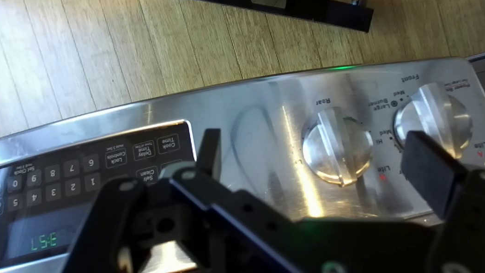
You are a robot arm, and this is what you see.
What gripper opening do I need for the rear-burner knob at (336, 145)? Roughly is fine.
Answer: Around 50 millimeters
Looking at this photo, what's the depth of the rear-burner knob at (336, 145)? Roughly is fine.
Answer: Around 242 millimeters
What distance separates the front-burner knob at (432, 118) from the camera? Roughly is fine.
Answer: Around 242 millimeters
